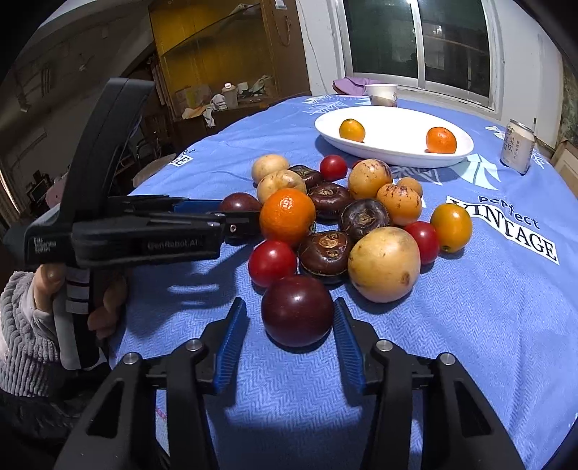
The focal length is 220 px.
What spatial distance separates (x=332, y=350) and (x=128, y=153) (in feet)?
11.389

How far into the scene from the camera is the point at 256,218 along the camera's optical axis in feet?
0.550

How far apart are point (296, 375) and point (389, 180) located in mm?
167

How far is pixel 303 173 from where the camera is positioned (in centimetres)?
22.3

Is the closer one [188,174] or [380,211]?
[380,211]

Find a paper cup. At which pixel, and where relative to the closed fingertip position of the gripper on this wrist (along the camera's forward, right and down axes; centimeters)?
(381, 95), offset (23.0, 19.1, -35.5)

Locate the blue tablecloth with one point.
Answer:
[488,325]

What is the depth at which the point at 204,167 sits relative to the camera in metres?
0.330

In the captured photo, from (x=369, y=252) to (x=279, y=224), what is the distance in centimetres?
6.3

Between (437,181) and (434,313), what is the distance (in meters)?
0.180

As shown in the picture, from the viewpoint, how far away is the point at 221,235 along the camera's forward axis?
11.5 centimetres

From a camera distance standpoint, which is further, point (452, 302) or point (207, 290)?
point (207, 290)

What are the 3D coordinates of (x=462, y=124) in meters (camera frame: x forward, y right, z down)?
(0.390, 0.458, -0.326)

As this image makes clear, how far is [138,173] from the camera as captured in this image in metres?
1.571

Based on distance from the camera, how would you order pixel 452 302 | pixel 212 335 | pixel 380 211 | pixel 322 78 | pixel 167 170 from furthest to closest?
pixel 322 78 → pixel 167 170 → pixel 380 211 → pixel 452 302 → pixel 212 335

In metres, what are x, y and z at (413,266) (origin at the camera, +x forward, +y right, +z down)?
(0.113, 0.071, 0.011)

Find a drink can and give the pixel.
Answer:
(517,146)

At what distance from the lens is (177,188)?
297 millimetres

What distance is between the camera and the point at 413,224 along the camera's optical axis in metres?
0.143

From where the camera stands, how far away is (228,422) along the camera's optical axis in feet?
0.284
